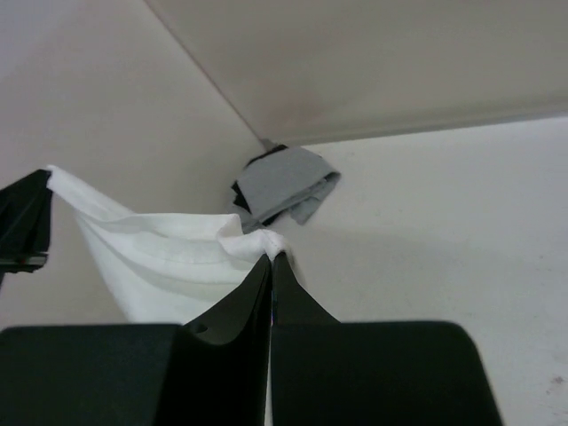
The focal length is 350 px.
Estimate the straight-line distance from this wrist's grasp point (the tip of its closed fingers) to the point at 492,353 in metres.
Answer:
0.432

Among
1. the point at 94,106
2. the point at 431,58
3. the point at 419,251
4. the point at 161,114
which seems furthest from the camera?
the point at 161,114

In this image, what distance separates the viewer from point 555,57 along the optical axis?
1.746ft

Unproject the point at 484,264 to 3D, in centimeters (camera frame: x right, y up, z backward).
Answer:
(29.3, -7.2, -51.2)

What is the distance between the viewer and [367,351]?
0.032 metres

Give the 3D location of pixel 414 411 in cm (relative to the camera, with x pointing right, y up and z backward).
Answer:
(1.1, -1.6, -2.9)

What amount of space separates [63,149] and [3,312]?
325 mm

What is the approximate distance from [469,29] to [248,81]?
20.57 inches

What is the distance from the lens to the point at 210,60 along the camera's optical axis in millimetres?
886

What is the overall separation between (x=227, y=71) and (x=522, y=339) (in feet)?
2.732

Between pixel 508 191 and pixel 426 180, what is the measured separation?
0.459ft

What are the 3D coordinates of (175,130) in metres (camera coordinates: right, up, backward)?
(-0.280, 0.219, -0.884)

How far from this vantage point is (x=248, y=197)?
2.746 feet

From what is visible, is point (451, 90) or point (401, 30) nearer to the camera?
point (401, 30)

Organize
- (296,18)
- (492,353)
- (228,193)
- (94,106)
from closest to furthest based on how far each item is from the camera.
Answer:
1. (492,353)
2. (296,18)
3. (94,106)
4. (228,193)

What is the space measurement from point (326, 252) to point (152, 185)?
1.494 feet

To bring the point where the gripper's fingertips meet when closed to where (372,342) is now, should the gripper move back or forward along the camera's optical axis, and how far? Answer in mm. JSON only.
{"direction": "back", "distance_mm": 117}

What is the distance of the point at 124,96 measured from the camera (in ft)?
2.567

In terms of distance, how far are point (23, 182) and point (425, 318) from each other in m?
0.526

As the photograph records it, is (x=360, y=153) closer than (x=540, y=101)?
No

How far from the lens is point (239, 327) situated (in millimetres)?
74

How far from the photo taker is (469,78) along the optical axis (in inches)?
24.51

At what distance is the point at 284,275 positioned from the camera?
116 millimetres

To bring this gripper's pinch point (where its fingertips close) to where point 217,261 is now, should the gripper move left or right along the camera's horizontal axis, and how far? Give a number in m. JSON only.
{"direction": "left", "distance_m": 0.033}

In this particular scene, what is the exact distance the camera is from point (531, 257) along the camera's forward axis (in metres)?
0.482

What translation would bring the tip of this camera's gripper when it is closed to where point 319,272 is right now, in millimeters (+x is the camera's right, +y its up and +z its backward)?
(71, -88, -525)
